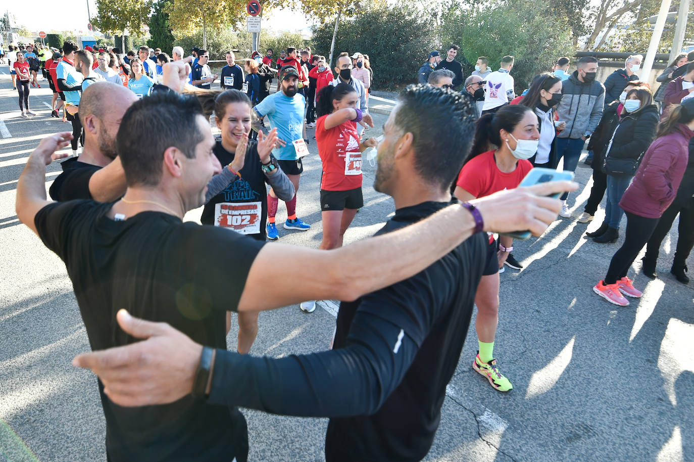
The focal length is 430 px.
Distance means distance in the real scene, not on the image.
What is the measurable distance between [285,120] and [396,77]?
16400mm

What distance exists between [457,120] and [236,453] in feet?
4.53

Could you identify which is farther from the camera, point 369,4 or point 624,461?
point 369,4

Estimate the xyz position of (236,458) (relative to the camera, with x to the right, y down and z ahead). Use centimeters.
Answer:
(-41, 83, 157)

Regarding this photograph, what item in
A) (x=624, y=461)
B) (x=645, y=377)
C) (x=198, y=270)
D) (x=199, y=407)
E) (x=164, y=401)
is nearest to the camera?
(x=164, y=401)

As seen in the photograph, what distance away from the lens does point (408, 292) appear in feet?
3.60

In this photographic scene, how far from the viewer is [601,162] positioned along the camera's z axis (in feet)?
20.5

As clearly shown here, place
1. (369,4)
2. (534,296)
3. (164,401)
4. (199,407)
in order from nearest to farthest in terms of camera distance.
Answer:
(164,401)
(199,407)
(534,296)
(369,4)

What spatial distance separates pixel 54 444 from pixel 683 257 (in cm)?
613

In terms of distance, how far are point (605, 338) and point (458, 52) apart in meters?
17.8

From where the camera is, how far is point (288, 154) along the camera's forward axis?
538 cm

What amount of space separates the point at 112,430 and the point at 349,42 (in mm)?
22915

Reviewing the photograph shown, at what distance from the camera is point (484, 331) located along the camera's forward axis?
3.05 metres

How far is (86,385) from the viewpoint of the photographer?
2920mm

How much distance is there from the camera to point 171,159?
1253mm

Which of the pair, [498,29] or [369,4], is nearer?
[498,29]

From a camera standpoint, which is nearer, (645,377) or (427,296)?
(427,296)

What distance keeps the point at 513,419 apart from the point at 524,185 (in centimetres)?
224

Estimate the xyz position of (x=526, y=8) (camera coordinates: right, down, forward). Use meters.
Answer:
(7.28, -9.02, 17.38)

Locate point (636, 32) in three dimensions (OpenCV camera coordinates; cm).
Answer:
(1726, -1182, 2553)

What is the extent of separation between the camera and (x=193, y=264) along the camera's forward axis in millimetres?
1089

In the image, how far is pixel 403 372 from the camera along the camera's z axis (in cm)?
105

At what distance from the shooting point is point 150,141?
125 centimetres
